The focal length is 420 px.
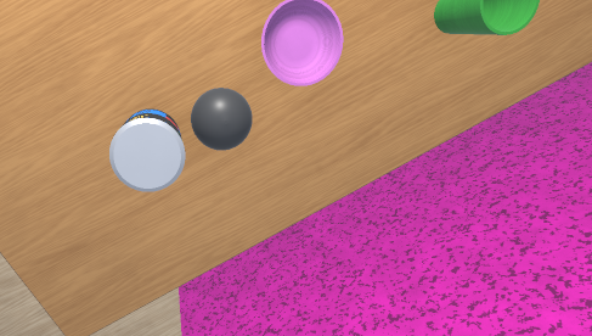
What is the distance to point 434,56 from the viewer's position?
55.2cm

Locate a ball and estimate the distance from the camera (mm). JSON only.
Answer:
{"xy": [221, 118], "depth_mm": 422}

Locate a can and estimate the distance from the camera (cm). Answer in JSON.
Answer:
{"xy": [147, 151], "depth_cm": 35.2}

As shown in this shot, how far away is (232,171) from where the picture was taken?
50.4 cm

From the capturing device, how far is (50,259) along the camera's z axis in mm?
457

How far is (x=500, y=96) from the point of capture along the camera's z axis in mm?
591

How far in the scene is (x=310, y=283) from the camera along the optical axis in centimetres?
102.2

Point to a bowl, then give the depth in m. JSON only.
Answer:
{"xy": [302, 40], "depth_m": 0.494}

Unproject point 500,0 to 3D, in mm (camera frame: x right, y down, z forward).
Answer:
(215, -178, 510)

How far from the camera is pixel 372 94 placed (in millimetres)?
538

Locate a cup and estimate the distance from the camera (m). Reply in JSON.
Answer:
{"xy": [500, 3], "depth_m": 0.511}

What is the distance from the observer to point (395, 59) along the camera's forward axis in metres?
0.538

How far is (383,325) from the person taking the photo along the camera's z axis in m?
0.808
